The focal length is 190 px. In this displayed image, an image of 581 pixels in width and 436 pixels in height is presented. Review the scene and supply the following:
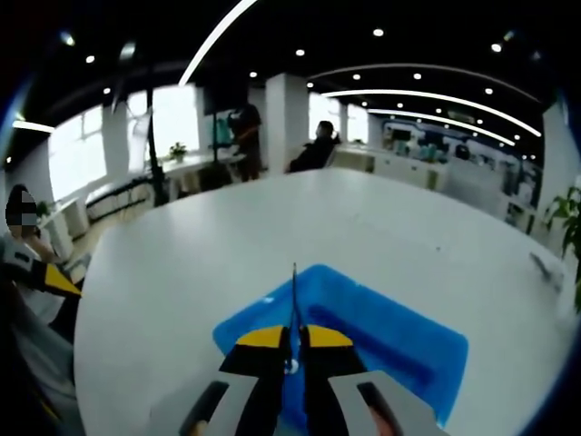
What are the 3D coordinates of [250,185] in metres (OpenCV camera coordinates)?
(-0.161, -0.169, 0.689)

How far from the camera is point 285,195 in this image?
1.861ft

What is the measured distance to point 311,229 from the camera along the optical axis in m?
0.38

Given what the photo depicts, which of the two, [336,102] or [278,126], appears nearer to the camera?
[278,126]

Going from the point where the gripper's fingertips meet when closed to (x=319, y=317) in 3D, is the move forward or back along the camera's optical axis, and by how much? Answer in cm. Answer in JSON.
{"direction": "forward", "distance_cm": 6.0}

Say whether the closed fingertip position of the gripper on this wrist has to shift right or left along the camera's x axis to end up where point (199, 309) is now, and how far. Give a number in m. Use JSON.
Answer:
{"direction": "left", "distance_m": 0.115}

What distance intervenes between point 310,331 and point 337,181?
723 mm

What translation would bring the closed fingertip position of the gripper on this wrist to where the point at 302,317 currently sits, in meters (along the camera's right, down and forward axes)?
(0.006, 0.027, 0.058)

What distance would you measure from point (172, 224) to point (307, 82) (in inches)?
176.52

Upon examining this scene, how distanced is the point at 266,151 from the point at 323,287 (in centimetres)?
448.8

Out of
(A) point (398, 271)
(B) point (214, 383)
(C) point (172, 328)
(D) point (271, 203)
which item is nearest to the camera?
(B) point (214, 383)

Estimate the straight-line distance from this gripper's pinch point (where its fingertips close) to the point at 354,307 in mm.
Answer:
68

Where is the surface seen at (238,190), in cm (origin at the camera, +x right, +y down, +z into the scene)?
(-19.3, -14.3, 64.3)

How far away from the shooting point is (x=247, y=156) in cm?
225.7

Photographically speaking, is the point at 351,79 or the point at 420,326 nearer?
the point at 420,326

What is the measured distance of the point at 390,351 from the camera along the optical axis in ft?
0.46

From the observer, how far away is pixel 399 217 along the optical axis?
42.9 centimetres

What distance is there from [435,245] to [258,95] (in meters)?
4.93

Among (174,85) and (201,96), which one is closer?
(174,85)

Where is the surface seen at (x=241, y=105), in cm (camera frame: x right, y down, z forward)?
(-49.4, -118.3, 148.6)

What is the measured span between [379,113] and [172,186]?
603.5 cm

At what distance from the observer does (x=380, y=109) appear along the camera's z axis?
4.73 metres

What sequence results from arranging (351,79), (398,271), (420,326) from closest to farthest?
1. (420,326)
2. (398,271)
3. (351,79)

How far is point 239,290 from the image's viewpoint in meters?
0.23

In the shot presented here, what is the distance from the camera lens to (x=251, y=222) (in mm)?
404

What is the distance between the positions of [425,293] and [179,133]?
4.53 metres

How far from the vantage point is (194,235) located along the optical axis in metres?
0.36
